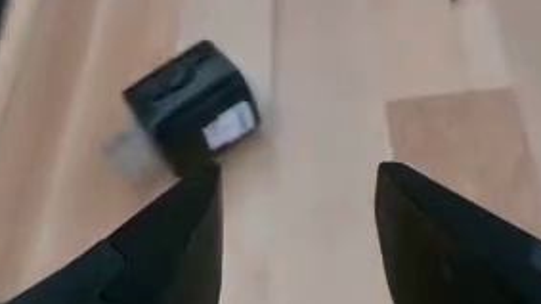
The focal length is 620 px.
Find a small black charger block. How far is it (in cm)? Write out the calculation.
Pixel: (192, 100)
Edge pixels: (147, 139), (244, 77)
Apparent size = sqrt((244 - 147)**2 + (139 - 77)**2) = 115 px
Physical size ~ 3.9 cm
Depth = focal length * physical size / apparent size = 620 * 3.9 / 115 = 21.0 cm
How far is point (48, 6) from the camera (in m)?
0.318
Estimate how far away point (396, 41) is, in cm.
25.3
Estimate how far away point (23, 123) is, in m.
0.268
